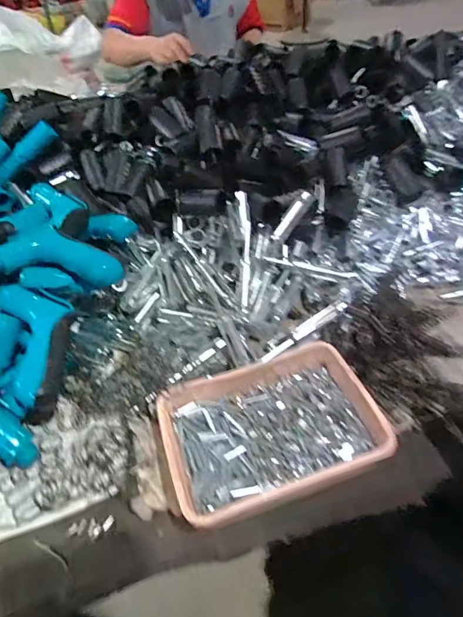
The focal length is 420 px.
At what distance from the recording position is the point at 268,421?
43.4 cm

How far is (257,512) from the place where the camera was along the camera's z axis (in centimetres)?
36.1

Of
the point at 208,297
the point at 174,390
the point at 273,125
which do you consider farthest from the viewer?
the point at 273,125

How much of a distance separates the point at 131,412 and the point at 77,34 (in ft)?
5.380

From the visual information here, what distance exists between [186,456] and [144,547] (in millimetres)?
83

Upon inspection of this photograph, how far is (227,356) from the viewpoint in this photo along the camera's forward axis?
0.477 meters

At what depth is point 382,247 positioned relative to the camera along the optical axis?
1.905 ft

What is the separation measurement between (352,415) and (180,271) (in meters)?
0.279

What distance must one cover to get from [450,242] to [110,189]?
1.633ft

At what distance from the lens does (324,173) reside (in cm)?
64.9

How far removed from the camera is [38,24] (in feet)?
5.027

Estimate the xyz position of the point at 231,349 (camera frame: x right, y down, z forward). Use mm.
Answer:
(0, 46, 470)

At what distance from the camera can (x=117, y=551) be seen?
371mm

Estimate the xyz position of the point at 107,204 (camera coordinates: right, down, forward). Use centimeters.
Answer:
(-19.1, -16.0, 64.7)

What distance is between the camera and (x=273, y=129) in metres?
0.707

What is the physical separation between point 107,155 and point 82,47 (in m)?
1.180

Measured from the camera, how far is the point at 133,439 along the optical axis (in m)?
0.435

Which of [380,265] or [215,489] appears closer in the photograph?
[215,489]

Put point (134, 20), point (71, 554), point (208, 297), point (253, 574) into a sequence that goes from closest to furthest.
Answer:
point (71, 554), point (208, 297), point (253, 574), point (134, 20)

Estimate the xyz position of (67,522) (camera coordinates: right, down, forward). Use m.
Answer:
(-0.149, 0.194, 0.381)

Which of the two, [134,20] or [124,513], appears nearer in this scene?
[124,513]

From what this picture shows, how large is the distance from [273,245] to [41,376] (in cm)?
33.4

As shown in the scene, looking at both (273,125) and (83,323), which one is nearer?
(83,323)
